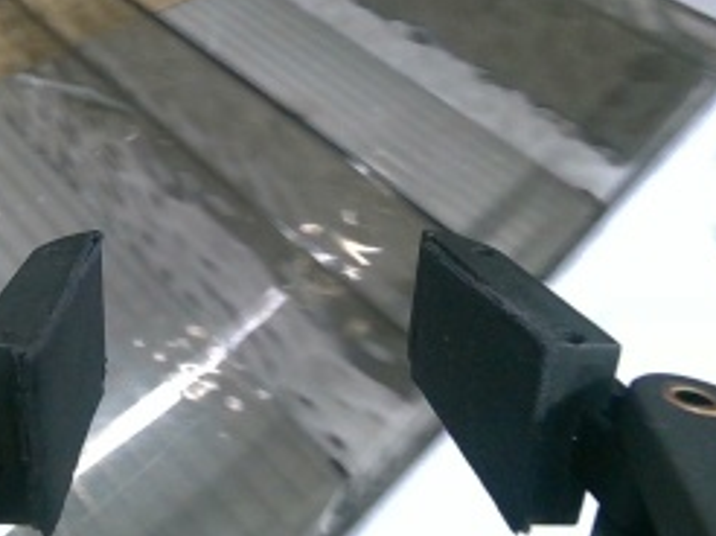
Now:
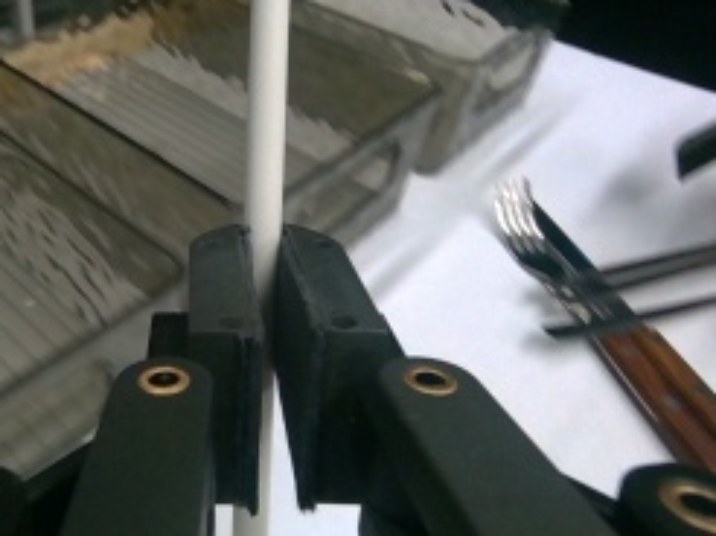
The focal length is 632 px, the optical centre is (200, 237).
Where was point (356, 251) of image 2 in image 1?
[557, 270]
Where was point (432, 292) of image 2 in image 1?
[657, 335]
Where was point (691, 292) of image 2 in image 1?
out of view
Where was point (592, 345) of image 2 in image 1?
out of view
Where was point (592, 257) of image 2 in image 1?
out of view
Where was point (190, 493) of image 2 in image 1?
on the gripper
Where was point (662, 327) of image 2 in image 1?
out of view
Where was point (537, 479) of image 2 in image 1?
on the gripper
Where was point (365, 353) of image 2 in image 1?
on the gripper
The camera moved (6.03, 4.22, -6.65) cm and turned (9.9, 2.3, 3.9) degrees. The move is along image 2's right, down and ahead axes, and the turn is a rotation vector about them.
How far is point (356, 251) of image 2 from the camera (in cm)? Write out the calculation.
Same point in image 1: (557, 270)
Lens distortion: small
With the camera's turn undone = (557, 270) rotated by (-9.9, -2.3, -3.9) degrees = (536, 356)
Parallax in x = 536 − 356 = 180 px
Pixels from centre = 536 − 200 = 336 px
Depth = (focal length × move right − pixels from centre × move ahead) / parallax = (632 × 6.03 − 336 × (-6.65)) / 180 = (3810.96 − (-2234.4)) / 180 = 6045.36 / 180 = 33.6 cm
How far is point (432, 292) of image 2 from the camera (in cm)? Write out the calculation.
Same point in image 1: (657, 335)
Lens distortion: small
With the camera's turn undone = (657, 335) rotated by (-9.9, -2.3, -3.9) degrees = (645, 415)
Parallax in x = 645 − 432 = 213 px
Pixels from centre = 645 − 200 = 445 px
Depth = (focal length × move right − pixels from centre × move ahead) / parallax = (632 × 6.03 − 445 × (-6.65)) / 213 = (3810.96 − (-2959.25)) / 213 = 6770.21 / 213 = 31.8 cm
